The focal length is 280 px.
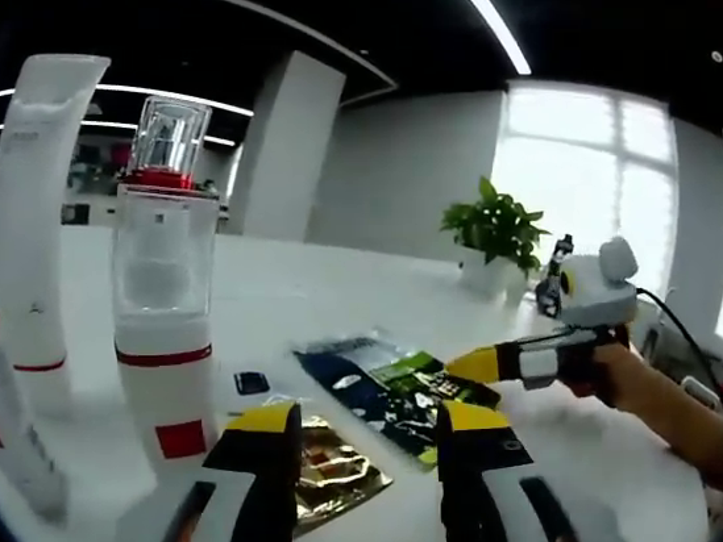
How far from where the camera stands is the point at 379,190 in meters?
3.113

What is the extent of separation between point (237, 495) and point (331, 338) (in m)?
0.234

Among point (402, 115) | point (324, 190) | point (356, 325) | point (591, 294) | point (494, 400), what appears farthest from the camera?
point (324, 190)

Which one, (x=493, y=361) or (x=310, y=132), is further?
(x=310, y=132)

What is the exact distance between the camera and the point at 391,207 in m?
2.990

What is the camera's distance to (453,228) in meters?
0.944

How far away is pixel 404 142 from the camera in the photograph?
2887mm

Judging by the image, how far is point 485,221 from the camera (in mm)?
822

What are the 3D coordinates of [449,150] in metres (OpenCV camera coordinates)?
(0.876, -1.204, 2.509)

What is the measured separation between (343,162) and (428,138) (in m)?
1.314

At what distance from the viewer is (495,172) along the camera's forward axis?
2.212m

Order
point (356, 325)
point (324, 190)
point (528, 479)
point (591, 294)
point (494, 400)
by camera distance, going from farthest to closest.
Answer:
point (324, 190) > point (356, 325) > point (494, 400) > point (591, 294) > point (528, 479)

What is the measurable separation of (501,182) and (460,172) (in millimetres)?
412

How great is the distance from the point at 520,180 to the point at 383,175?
1.552 m

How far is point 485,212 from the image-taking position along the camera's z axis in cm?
83.2

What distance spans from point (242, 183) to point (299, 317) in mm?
2646

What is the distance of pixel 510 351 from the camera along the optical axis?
0.649 feet

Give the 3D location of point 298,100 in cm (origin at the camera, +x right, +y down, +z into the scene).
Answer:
(-63.4, -171.6, 238.4)

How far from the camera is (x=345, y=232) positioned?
137.20 inches

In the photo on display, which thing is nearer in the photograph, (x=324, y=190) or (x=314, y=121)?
(x=314, y=121)

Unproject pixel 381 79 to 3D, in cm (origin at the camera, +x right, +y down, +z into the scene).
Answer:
(23.3, -229.1, 276.8)

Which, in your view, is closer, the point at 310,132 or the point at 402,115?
the point at 310,132

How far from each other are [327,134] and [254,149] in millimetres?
798
